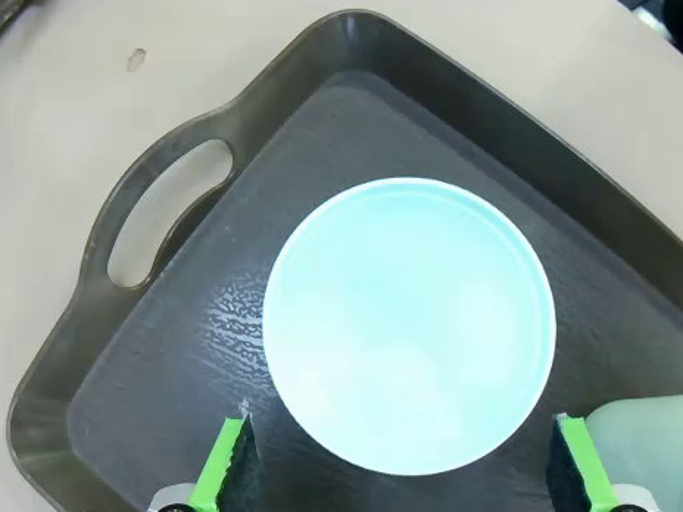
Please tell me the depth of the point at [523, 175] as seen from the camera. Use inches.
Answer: I'd estimate 10.5 inches.
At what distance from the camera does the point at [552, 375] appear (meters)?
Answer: Roughly 0.245 meters from the viewpoint.
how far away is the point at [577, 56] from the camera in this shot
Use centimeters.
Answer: Estimated at 29.2 centimeters.
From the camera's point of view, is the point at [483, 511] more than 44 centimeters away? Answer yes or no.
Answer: no
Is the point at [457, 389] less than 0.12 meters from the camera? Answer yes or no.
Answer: no
